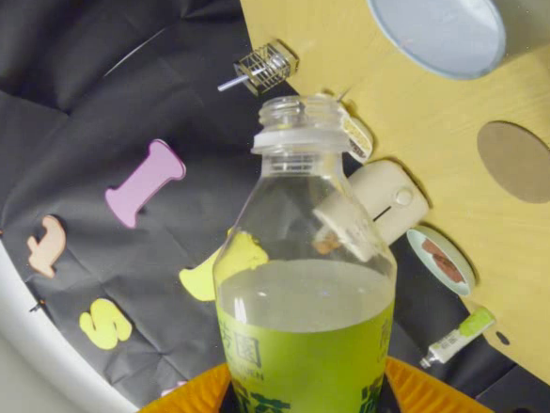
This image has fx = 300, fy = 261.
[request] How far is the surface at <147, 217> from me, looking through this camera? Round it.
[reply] About 82 cm.
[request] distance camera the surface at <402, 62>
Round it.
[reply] About 32 cm.
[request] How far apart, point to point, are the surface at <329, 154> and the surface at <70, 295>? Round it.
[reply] About 111 cm.
